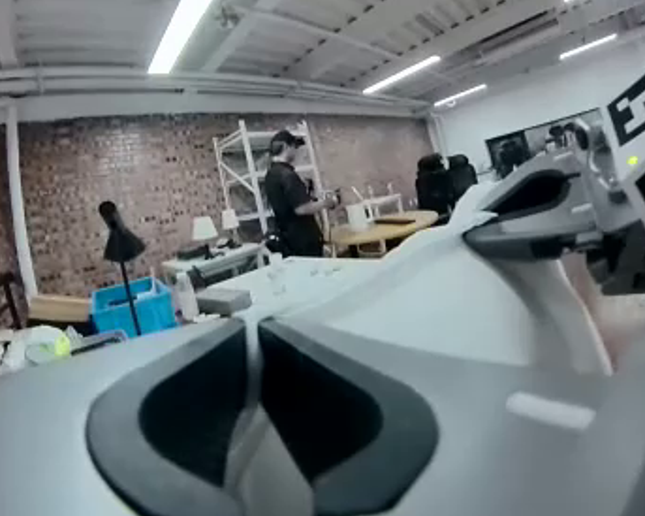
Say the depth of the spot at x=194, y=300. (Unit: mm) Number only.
1077
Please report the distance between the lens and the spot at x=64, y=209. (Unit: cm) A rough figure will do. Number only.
187
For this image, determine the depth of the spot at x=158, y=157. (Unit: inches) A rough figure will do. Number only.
98
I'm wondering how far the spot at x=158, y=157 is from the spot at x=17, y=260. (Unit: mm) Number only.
1722
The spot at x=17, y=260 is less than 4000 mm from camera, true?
yes
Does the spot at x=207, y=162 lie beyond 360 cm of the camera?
no
